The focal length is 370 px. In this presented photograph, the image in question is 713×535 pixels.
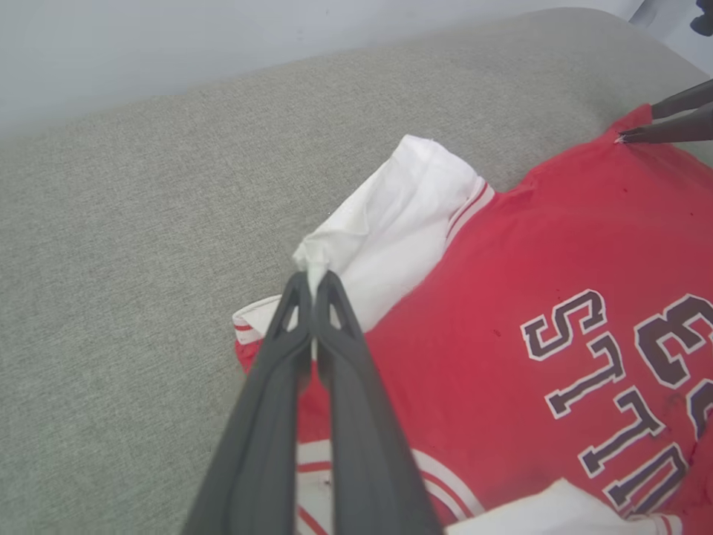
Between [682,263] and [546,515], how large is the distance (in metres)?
0.222

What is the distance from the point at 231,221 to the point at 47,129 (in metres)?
0.183

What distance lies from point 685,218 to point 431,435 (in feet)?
0.930

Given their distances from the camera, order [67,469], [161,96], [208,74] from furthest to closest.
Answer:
[208,74]
[161,96]
[67,469]

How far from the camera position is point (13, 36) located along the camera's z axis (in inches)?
11.91

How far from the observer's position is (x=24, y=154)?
0.243 meters

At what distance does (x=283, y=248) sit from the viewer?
0.225 metres

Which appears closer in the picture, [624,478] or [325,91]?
[624,478]

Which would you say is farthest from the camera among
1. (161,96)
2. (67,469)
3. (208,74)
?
(208,74)

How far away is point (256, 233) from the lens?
0.228 m

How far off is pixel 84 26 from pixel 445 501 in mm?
498

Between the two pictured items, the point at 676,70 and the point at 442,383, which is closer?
the point at 442,383

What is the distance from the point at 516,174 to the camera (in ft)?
0.955

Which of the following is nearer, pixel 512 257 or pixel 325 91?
pixel 512 257

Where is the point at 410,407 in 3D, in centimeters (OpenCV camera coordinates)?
(2.7, 7.2, 19.3)

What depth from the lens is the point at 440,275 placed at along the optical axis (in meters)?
0.230

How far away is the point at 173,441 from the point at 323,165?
19.6cm

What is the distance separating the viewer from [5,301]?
18.4 centimetres

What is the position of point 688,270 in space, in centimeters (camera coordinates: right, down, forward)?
(24.2, 0.2, 27.5)

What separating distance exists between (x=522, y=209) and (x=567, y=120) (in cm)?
13.8

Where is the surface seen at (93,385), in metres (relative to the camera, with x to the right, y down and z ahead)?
(-0.131, 0.059, 0.172)

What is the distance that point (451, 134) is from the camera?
0.304 meters

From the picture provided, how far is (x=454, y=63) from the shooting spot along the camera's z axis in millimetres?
370
